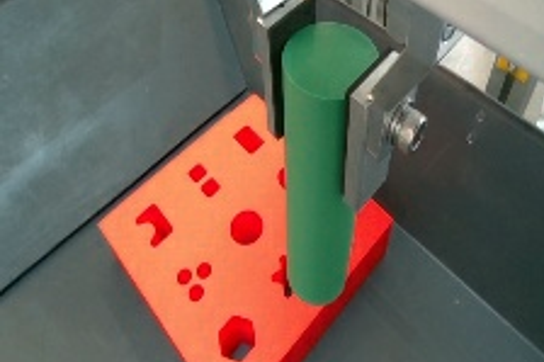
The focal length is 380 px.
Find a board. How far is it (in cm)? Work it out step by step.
Position in the image: (231, 283)
Endpoints: (159, 174), (319, 333)
Size in pixels = √((319 - 159)² + (333 - 174)²) = 226 px
True size ≈ 23.0 cm
Depth = focal length × true size / size in pixels = 380 × 23.0 / 226 = 38.7 cm
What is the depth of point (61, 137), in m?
0.456
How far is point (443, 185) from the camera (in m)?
0.410
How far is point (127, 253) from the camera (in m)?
0.390
